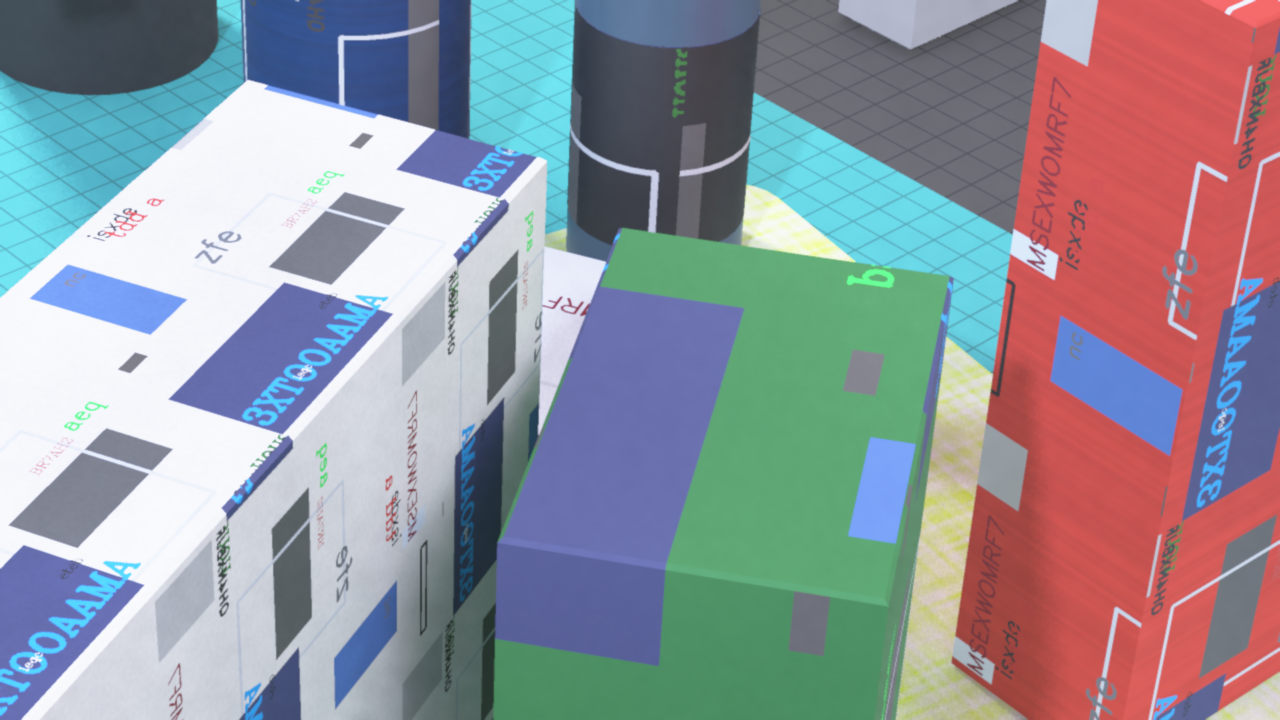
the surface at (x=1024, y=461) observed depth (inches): 26
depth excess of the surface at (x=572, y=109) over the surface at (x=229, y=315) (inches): 15
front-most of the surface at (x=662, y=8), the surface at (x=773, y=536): surface at (x=773, y=536)
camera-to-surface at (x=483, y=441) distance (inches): 19
